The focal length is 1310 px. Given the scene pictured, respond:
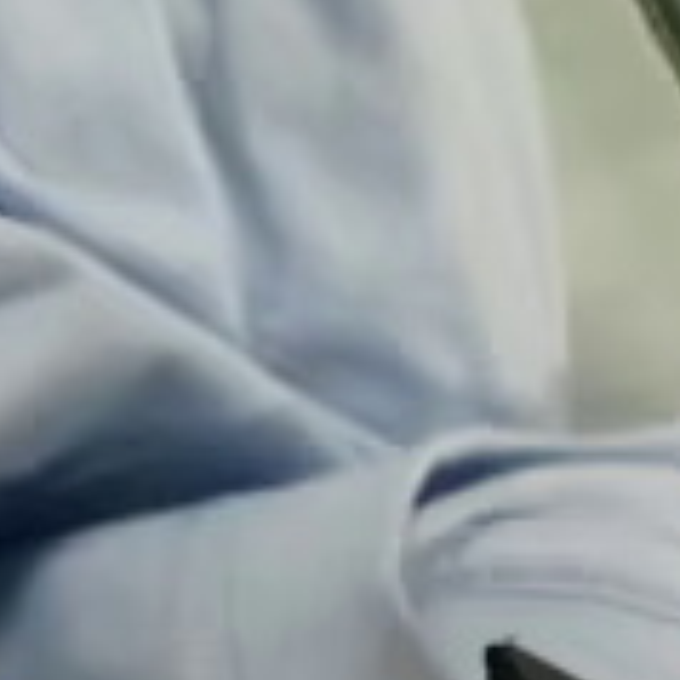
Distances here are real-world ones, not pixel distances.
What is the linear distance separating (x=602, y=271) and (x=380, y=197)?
5.0 centimetres

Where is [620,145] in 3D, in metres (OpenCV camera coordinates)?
(0.058, -0.040, 0.283)

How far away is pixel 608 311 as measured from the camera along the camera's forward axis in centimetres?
27.9

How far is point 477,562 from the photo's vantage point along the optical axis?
0.237 meters

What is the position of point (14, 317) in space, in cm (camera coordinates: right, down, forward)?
(-5.8, -0.4, 23.0)

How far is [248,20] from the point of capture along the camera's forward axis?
26.6 centimetres

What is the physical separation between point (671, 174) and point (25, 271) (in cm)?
13.8

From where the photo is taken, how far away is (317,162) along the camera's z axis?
0.266 m

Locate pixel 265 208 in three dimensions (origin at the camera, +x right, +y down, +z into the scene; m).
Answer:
(-0.015, -0.026, 0.263)

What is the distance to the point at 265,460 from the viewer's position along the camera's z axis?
0.244 m

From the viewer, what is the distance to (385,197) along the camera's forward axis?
267 millimetres

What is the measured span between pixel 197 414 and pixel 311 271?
0.041 meters

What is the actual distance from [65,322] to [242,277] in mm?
43

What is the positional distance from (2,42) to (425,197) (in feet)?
0.289

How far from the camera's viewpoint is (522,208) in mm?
273

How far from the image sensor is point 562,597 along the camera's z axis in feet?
0.783

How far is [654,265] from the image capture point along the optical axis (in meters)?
0.282

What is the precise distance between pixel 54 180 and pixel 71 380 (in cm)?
4.3
